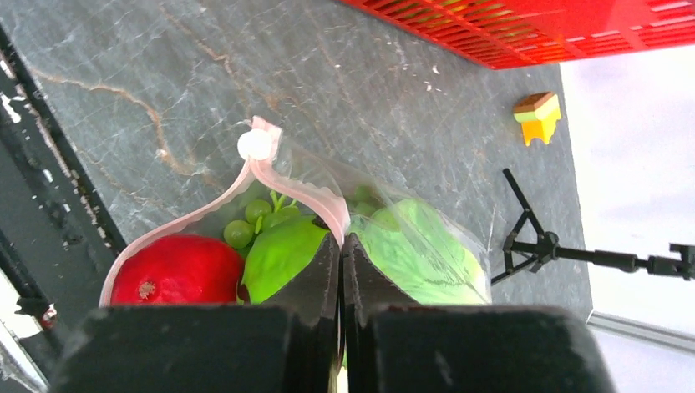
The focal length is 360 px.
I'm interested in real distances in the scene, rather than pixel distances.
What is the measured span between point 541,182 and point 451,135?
0.849 ft

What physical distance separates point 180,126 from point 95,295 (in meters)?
0.118

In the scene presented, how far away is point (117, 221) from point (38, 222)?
3.7cm

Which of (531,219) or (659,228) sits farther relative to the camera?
(659,228)

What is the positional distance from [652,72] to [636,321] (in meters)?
0.502

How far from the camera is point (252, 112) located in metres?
0.276

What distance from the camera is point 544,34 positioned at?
1.120 ft

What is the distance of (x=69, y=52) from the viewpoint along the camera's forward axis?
206 mm

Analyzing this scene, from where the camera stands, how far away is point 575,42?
34.7cm

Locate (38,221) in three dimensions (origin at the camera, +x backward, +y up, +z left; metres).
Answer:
(-0.197, -0.014, 0.171)

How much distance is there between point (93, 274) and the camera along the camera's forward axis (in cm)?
21.4

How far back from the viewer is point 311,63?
0.308 metres

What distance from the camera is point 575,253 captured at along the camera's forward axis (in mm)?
442

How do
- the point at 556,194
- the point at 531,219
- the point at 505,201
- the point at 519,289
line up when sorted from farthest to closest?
the point at 556,194 → the point at 519,289 → the point at 505,201 → the point at 531,219

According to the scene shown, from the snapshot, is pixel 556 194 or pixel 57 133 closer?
pixel 57 133

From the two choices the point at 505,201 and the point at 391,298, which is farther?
the point at 505,201

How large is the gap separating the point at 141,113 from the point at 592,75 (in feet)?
2.307

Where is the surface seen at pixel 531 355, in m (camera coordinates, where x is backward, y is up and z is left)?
(-0.031, -0.014, -0.016)

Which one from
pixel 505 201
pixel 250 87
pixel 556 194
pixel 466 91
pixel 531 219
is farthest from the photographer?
pixel 556 194

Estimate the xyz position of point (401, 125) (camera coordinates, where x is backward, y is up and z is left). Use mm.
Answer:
(-379, 74, -56)

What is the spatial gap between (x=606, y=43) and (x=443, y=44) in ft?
0.500

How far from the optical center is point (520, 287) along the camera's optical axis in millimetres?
559

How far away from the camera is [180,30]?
0.242m
